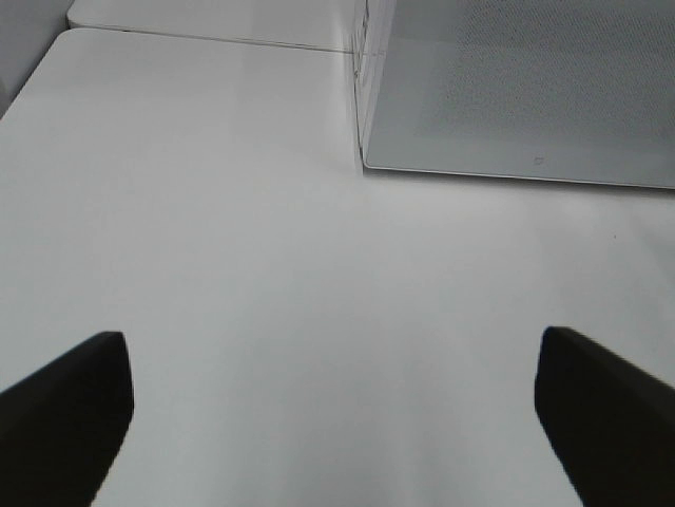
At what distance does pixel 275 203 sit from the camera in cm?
46.6

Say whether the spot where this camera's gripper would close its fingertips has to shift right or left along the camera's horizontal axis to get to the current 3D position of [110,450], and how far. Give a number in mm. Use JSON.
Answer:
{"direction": "left", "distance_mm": 47}

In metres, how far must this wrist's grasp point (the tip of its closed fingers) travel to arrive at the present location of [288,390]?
0.241

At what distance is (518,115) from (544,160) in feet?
0.200

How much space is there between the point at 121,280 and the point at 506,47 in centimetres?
33.9

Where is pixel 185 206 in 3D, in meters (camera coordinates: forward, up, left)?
(0.453, 0.021, 0.131)

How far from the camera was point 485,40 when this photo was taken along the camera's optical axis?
1.282 ft

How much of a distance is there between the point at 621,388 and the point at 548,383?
26mm

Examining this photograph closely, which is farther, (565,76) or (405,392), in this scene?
(565,76)

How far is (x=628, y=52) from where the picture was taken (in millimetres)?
396

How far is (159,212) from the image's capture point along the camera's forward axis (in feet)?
1.463

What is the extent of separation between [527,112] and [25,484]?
43.6 centimetres

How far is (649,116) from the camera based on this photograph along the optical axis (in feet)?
1.442

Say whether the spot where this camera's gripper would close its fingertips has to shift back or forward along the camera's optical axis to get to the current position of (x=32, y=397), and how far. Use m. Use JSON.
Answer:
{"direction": "back", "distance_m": 0.034}

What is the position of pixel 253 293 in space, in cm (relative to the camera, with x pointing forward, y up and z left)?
(39.8, -4.8, 6.3)

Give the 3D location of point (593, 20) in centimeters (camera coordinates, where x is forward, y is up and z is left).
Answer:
(37.8, 15.1, -18.5)

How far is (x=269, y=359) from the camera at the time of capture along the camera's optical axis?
361mm

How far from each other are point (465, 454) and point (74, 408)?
28.8cm

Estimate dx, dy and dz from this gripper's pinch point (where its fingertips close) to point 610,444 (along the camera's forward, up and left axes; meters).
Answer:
(-0.026, -0.007, -0.050)

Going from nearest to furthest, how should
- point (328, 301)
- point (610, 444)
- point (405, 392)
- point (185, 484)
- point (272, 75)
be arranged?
point (610, 444) → point (185, 484) → point (405, 392) → point (328, 301) → point (272, 75)

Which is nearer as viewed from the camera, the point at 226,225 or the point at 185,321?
the point at 185,321

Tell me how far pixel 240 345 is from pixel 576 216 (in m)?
0.322

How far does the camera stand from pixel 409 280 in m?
0.418

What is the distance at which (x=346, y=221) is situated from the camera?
0.457 m

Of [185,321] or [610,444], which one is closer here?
[610,444]

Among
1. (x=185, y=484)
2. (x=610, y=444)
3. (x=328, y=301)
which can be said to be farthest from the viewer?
(x=328, y=301)

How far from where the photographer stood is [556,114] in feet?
1.442
